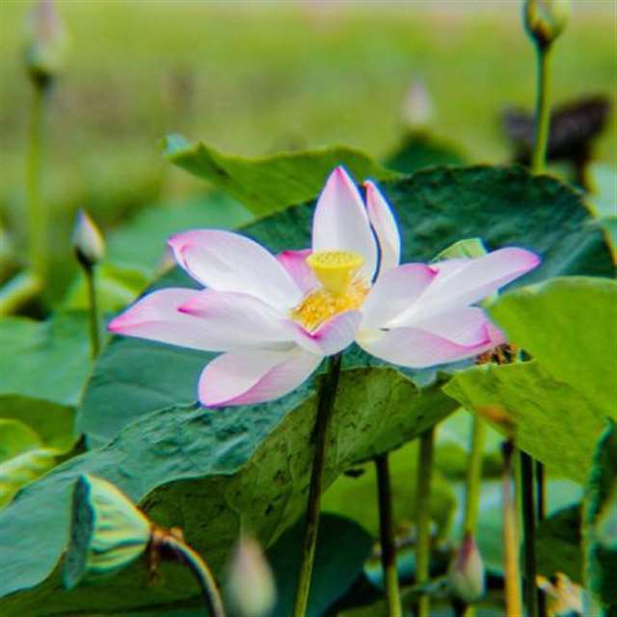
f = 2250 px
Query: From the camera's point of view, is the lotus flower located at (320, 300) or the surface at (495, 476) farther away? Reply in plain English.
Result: In this photo, of the surface at (495, 476) and the lotus flower located at (320, 300), the more distant one is the surface at (495, 476).
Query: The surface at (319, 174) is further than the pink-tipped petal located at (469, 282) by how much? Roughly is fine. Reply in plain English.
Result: The range offset of the surface at (319, 174) beyond the pink-tipped petal located at (469, 282) is 42 centimetres.
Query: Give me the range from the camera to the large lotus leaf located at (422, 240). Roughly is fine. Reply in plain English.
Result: From the viewpoint of this photo, the large lotus leaf located at (422, 240) is 141 centimetres away.
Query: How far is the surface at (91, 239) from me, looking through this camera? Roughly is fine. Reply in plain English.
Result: Looking through the camera, the surface at (91, 239) is about 153 centimetres away.
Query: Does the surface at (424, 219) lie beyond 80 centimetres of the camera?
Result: yes
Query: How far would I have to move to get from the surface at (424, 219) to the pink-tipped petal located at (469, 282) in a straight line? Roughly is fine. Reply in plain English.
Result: The 3D distance between the surface at (424, 219) and the pink-tipped petal located at (469, 282) comes to 30 centimetres.
